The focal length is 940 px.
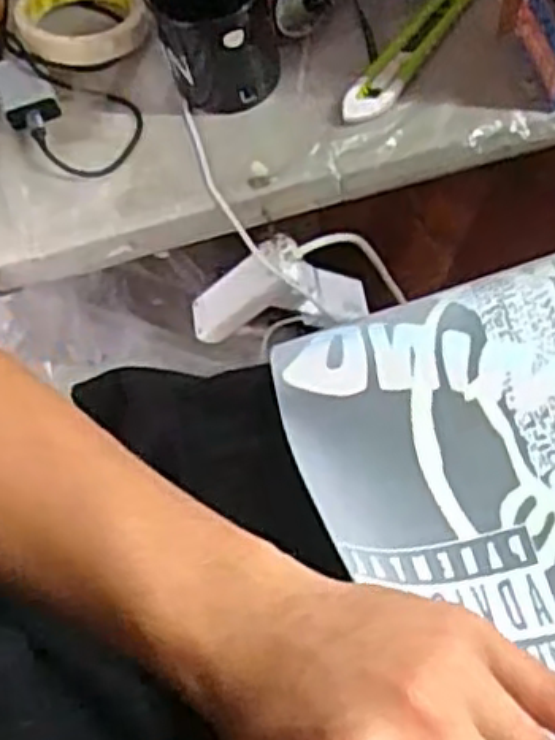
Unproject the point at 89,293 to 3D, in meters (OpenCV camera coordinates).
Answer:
(-0.180, -0.077, 0.951)

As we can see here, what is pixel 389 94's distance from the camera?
67.6cm

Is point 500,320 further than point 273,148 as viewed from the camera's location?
No

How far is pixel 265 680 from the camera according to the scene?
0.987 feet

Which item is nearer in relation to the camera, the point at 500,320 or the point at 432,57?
the point at 500,320

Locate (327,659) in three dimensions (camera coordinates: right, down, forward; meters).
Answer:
(0.017, 0.088, 0.296)

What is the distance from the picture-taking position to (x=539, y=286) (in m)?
0.47

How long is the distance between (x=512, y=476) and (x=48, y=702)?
0.719 ft

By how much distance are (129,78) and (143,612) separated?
20.66 inches

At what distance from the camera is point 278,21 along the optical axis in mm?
709

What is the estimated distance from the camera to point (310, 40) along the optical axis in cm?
71.8

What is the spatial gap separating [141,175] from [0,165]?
109 mm

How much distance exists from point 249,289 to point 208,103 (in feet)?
0.49

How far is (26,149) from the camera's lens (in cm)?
72.2

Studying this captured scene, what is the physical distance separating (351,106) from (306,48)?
7.6 cm

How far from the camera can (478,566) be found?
41.5 cm

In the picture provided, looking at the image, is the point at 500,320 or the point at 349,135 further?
the point at 349,135

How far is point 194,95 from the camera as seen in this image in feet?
2.32

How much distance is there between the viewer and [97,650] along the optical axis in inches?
13.75

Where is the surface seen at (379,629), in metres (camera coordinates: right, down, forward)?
(0.033, 0.081, 0.302)

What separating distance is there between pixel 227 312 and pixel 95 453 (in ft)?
1.45
